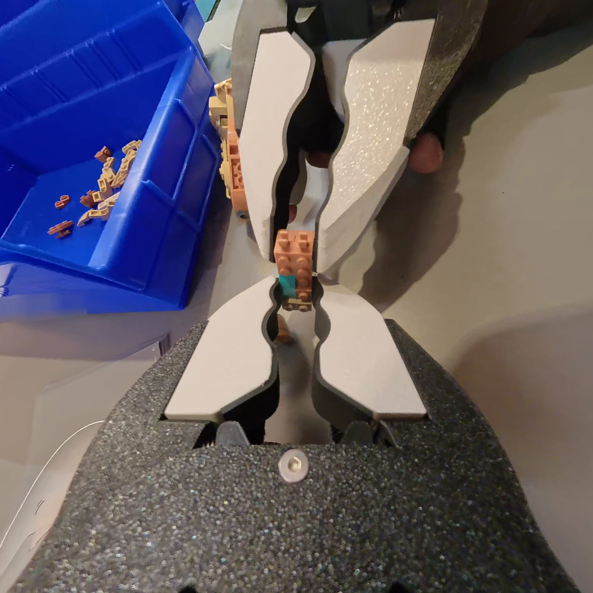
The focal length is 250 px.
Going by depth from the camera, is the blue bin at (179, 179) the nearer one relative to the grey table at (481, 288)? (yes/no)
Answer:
No
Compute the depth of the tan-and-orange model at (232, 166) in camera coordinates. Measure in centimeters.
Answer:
16.8 centimeters
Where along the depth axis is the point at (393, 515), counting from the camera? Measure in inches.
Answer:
1.7 inches
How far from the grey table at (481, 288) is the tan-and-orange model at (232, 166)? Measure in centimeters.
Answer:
17.1 centimeters
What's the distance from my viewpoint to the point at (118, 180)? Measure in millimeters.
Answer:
245 millimeters
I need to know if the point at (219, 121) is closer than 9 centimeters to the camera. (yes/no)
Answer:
No
